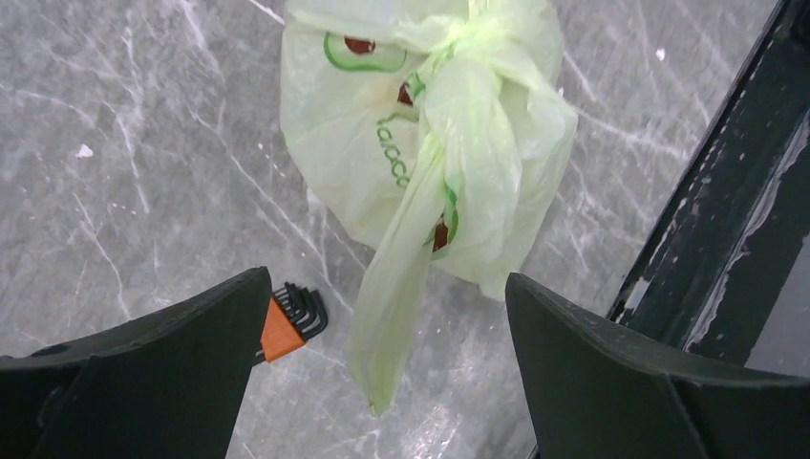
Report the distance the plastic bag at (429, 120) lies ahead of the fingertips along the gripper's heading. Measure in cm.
10.1cm
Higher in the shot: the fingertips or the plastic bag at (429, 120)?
the plastic bag at (429, 120)
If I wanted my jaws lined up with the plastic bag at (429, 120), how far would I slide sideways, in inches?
0.7in to the right
